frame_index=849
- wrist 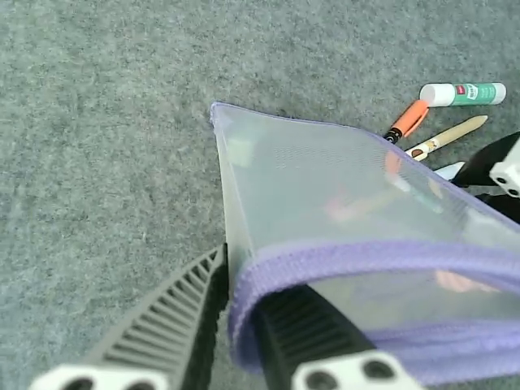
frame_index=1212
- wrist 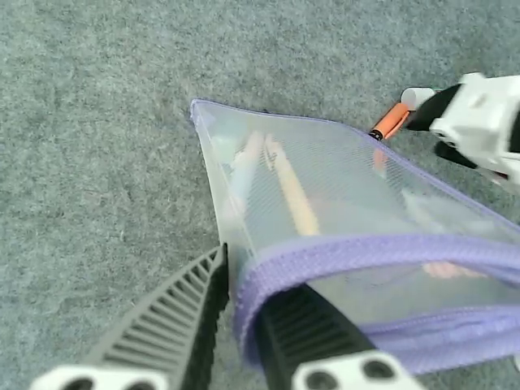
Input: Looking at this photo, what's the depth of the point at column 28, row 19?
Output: 25.1 cm
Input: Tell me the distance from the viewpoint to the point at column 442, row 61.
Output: 36.2 cm
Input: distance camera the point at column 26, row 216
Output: 23.7 cm
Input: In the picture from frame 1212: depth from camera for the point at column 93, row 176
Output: 25.2 cm
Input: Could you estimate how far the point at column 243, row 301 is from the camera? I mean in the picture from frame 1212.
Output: 10.8 cm
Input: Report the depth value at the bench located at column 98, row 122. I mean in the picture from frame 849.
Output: 25.9 cm
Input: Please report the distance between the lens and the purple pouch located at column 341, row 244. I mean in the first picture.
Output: 10.5 cm
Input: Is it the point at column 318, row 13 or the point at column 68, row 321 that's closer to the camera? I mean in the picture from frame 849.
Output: the point at column 68, row 321
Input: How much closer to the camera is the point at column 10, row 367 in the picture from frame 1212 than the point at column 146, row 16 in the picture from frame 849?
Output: 5.1 cm
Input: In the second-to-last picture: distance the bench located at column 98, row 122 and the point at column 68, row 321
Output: 13.6 cm
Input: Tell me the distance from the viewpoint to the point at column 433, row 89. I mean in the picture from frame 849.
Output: 32.2 cm
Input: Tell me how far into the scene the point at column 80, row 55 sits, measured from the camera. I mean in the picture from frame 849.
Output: 26.1 cm
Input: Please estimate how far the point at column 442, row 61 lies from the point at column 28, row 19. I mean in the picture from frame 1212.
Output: 35.7 cm
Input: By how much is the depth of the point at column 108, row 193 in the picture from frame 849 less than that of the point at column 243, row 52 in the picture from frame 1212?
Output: 4.2 cm
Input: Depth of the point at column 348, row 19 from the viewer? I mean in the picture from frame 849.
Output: 32.5 cm
